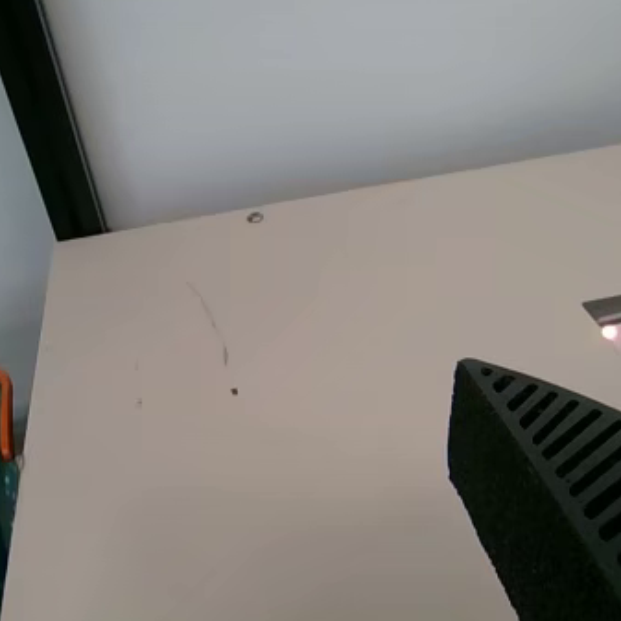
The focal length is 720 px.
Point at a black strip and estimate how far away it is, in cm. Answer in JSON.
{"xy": [28, 104], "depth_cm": 52.6}
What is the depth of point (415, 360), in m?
0.441
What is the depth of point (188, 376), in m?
0.454
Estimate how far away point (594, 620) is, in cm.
8.1
